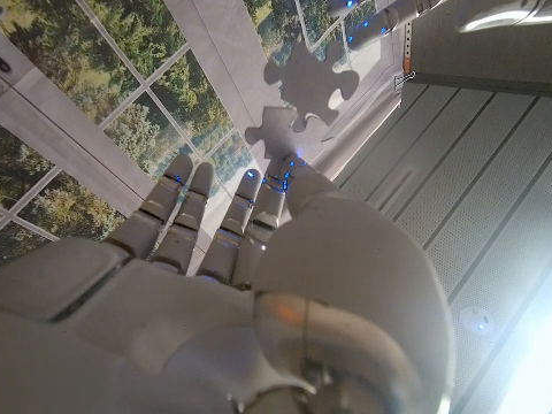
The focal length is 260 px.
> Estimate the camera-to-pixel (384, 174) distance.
The z-distance from the camera to pixel (384, 174) is 176.4 centimeters.
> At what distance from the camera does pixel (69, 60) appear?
Measured from the camera, pixel (69, 60) is 38.9 centimeters away.
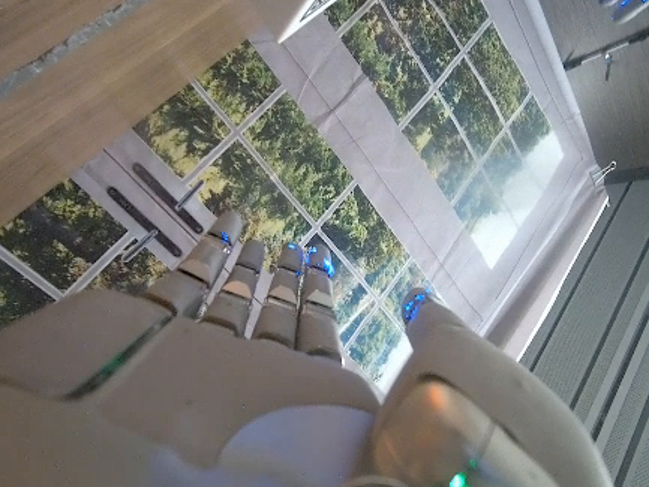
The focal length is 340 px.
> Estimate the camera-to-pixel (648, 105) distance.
The z-distance from the camera to pixel (648, 105) is 163.8 centimeters.
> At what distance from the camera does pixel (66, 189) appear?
Measured from the camera, pixel (66, 189) is 44.4 centimeters away.
